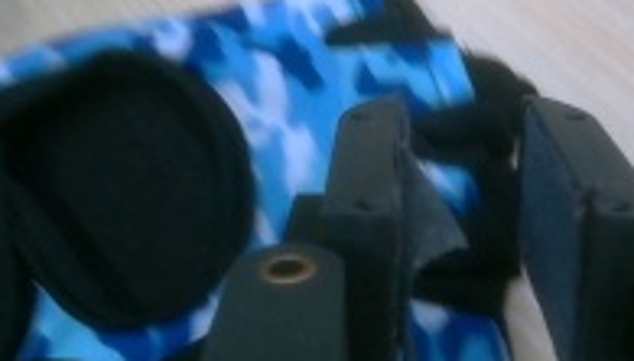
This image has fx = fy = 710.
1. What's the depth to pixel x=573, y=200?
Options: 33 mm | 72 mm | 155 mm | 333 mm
72 mm
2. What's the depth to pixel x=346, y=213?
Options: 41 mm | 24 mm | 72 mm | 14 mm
72 mm
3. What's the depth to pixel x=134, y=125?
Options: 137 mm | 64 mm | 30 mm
137 mm
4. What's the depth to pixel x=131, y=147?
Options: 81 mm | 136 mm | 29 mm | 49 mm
136 mm
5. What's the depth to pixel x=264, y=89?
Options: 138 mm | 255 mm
138 mm
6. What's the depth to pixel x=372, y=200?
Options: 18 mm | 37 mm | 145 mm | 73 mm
73 mm
